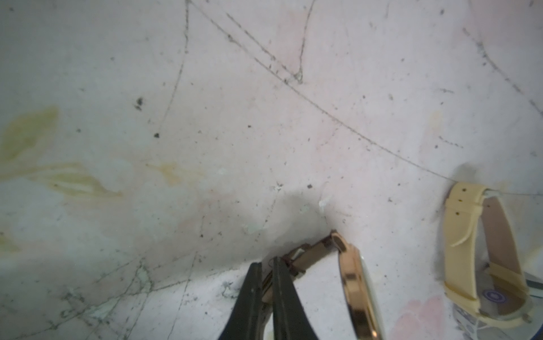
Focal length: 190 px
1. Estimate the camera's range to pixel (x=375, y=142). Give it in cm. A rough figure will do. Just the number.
11
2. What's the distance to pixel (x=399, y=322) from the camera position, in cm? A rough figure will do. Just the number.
14
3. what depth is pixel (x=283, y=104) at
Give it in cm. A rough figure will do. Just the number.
9
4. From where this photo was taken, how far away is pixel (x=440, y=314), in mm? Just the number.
148
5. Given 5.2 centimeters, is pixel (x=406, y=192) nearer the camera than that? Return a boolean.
false
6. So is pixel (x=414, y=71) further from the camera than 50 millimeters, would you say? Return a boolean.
true
